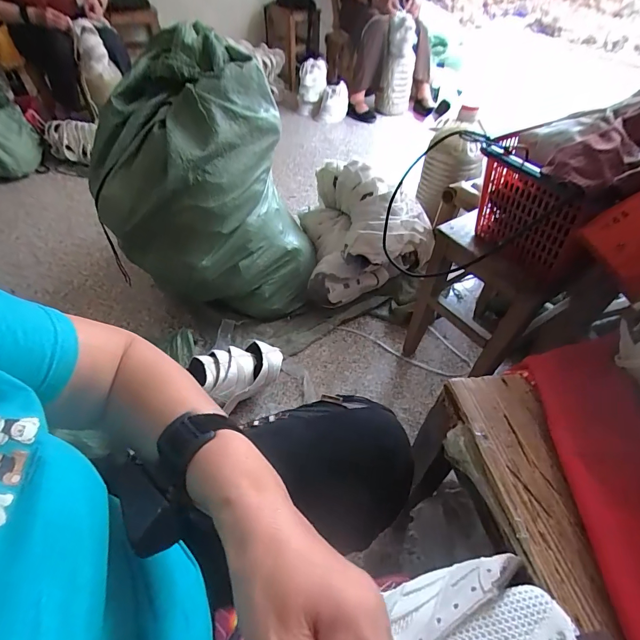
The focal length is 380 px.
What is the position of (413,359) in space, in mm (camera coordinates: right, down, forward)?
(253, 107, 1016)

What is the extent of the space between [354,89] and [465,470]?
2.694 metres

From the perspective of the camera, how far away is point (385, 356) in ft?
3.383

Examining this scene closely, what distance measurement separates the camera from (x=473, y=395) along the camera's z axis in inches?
16.16

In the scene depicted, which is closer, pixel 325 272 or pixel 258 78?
pixel 258 78

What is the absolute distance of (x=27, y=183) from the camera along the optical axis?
63.81 inches

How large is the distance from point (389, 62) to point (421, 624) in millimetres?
2444

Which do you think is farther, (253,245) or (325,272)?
(325,272)

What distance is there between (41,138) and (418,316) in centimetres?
190.3

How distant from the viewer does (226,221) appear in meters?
0.862

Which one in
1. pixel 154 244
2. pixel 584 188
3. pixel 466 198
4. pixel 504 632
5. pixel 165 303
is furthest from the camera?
pixel 165 303

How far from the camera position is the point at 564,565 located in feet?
0.991

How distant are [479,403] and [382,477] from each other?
0.450ft

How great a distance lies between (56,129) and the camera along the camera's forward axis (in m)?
1.728

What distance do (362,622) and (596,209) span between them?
1.694 feet

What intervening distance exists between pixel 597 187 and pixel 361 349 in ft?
2.249

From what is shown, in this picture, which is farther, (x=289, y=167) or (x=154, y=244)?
(x=289, y=167)

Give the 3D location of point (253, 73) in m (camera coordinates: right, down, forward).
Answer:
(-0.149, -0.552, 0.843)

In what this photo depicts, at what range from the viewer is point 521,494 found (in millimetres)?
338

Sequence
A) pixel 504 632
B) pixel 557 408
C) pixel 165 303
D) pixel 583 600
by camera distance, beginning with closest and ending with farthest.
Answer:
1. pixel 504 632
2. pixel 583 600
3. pixel 557 408
4. pixel 165 303

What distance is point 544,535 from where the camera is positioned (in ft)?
1.037

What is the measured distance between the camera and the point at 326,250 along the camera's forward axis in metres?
1.084

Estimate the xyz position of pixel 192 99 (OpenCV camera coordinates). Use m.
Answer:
(-0.269, -0.466, 0.795)
